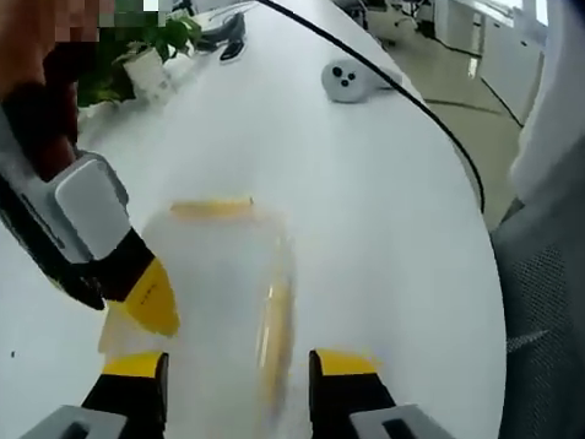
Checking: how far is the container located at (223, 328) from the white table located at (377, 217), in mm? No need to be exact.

around 172 millimetres

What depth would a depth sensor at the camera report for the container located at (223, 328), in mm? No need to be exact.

around 197 millimetres

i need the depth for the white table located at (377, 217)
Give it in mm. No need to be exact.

around 243 millimetres

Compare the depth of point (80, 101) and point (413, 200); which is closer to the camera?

point (413, 200)

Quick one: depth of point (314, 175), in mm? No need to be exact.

around 279 millimetres

